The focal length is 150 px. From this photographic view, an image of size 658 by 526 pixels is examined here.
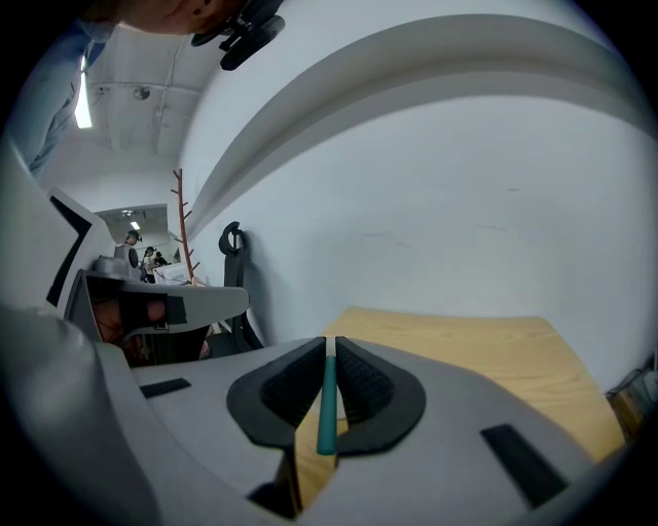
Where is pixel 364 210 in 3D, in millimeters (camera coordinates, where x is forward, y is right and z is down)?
(452, 103, -154)

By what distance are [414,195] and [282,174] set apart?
538 mm

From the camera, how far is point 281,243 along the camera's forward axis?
0.70 meters

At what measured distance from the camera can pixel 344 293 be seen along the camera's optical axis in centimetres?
55.2

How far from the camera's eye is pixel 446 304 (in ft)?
1.21

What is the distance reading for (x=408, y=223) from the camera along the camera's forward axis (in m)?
0.39

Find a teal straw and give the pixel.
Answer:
(327, 406)

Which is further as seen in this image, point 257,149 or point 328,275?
point 257,149

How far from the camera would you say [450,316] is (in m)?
0.36

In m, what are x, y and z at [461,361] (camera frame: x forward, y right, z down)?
(0.226, 0.265, 0.203)

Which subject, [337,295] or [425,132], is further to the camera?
[337,295]

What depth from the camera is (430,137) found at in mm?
301

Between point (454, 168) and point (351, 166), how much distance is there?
0.971 ft

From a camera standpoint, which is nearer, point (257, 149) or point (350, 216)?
point (350, 216)

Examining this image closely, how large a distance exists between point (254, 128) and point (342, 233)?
578mm

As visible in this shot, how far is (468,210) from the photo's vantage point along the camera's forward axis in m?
0.30

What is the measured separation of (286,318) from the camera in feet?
2.65

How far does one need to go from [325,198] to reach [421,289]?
42.2 centimetres
